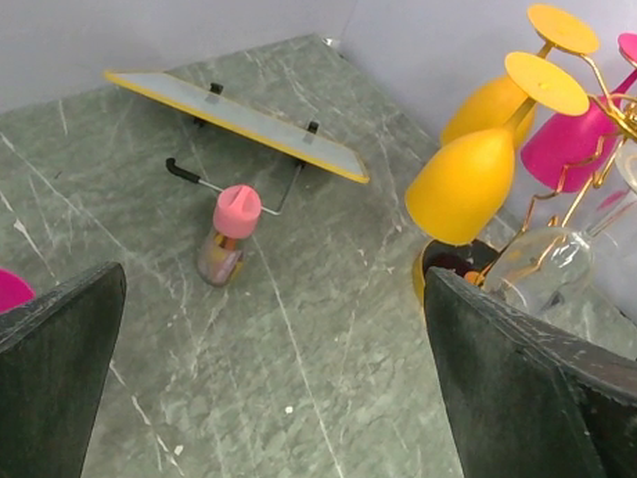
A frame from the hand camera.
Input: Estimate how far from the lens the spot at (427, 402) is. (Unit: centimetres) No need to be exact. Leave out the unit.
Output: 59
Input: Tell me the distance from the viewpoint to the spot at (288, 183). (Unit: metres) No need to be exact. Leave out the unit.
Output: 0.71
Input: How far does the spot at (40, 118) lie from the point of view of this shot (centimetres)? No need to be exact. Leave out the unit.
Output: 63
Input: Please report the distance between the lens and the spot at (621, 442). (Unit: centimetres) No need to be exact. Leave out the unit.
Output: 7
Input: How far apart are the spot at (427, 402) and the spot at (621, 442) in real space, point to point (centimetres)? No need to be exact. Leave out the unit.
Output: 54
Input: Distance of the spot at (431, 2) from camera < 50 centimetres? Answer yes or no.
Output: no
